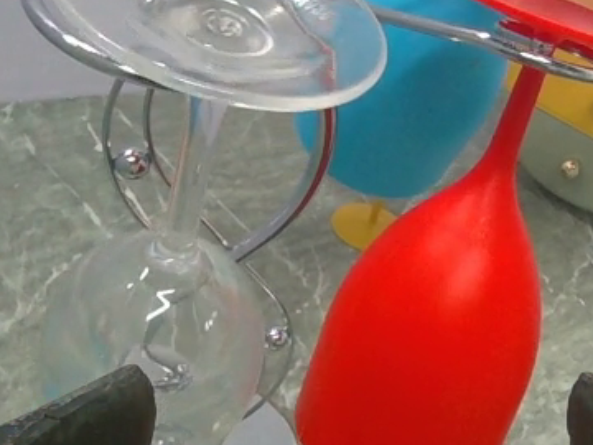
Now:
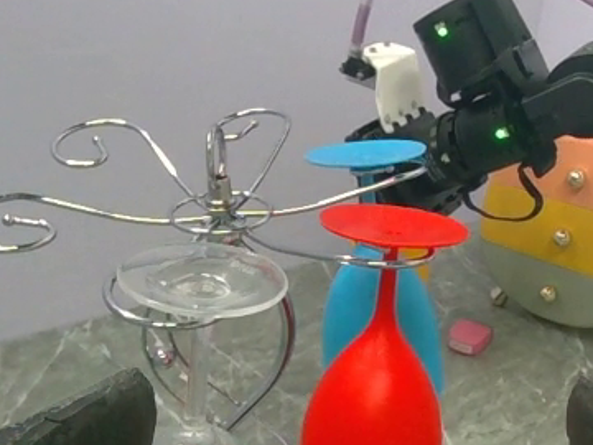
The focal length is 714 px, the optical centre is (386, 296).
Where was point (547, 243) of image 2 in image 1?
[586, 108]
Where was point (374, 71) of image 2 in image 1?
out of view
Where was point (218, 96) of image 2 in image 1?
out of view
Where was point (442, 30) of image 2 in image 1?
out of view
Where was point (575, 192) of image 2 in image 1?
out of view
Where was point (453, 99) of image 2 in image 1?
out of view
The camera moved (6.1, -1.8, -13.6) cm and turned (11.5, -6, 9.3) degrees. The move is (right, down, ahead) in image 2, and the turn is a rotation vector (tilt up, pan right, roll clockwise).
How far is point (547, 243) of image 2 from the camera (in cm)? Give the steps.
Match in image 1: (586, 108)
Lens distortion: small
Corrected for the turn = (586, 108) rotated by (-11.5, 6, -9.3) degrees = (638, 216)
Parallax in x = 638 - 547 = 91 px
Pixels from centre = 638 - 386 = 252 px
Depth = (focal length * move right - pixels from centre * move ahead) / parallax = (714 * 6.1 - 252 * (-13.6)) / 91 = (4355.4 - (-3427.2)) / 91 = 7782.6 / 91 = 85.5 cm
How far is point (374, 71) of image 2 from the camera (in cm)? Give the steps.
Match in image 1: out of view, so can't triangulate
Depth by eye: about 56.7 cm
